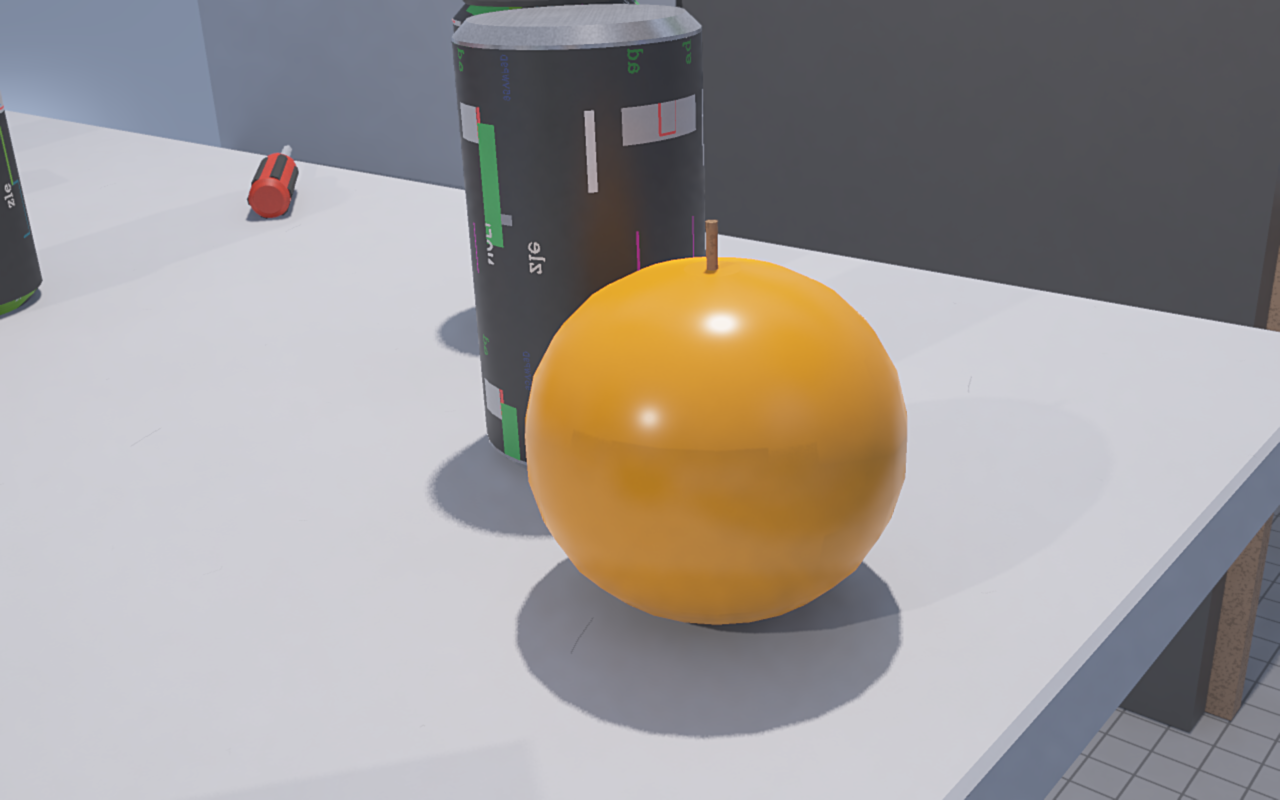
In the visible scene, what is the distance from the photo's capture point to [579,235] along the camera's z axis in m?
0.321

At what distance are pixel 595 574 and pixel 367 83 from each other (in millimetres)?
4881

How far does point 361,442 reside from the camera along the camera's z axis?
38.1 centimetres

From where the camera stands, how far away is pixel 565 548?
0.267m

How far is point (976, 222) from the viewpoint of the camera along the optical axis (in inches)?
61.35

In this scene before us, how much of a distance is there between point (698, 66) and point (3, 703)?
22.1 cm

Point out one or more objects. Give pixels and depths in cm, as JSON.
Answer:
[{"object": "can", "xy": [571, 172], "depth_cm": 31.5}]

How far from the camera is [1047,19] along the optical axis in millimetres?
1424

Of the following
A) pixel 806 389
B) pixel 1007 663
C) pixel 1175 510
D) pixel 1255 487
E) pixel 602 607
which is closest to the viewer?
pixel 806 389

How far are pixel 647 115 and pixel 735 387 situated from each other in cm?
10.3

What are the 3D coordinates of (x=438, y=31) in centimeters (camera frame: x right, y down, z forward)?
(-72.5, -132.5, 452.8)

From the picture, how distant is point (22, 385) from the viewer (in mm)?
437

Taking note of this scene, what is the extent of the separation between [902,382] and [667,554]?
186mm

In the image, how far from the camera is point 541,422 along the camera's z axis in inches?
10.27

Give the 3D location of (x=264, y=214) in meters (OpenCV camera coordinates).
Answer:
(-0.193, -0.095, 0.648)

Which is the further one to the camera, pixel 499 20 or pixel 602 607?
pixel 499 20

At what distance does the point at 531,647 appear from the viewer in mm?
275

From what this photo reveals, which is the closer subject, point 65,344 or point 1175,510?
point 1175,510
